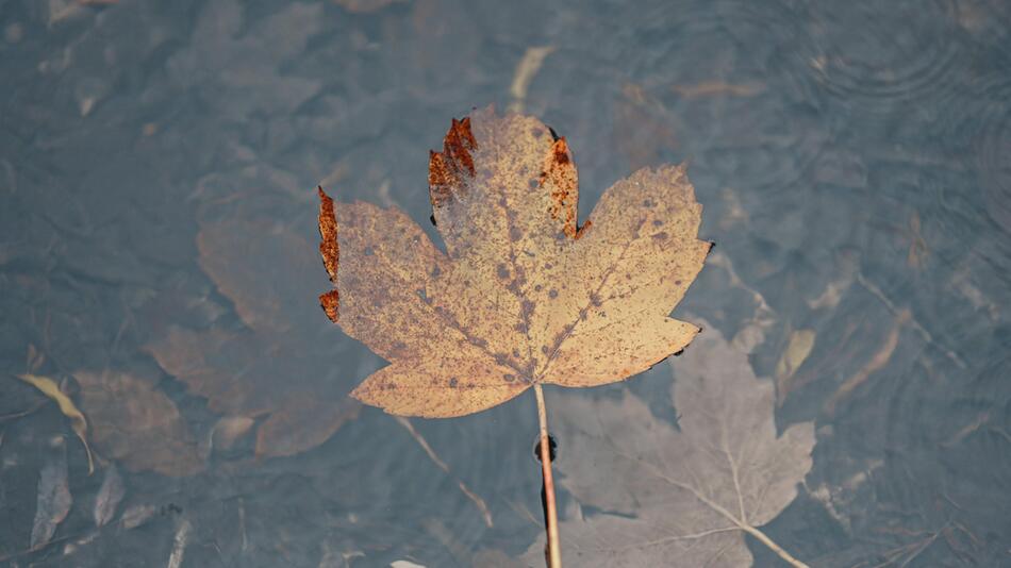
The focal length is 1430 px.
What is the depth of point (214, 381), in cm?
52.6
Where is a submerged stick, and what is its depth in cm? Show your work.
Pixel: (447, 470)
Opposite edges: (398, 416), (494, 525)
Apparent span = √((494 - 398)² + (525 - 416)²) = 145 px
Actual span ≈ 5.3 cm
Distance from the camera = focal length × actual span / apparent span = 1430 × 5.3 / 145 = 52.3 cm
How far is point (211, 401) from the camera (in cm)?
52.6
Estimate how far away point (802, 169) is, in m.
0.535
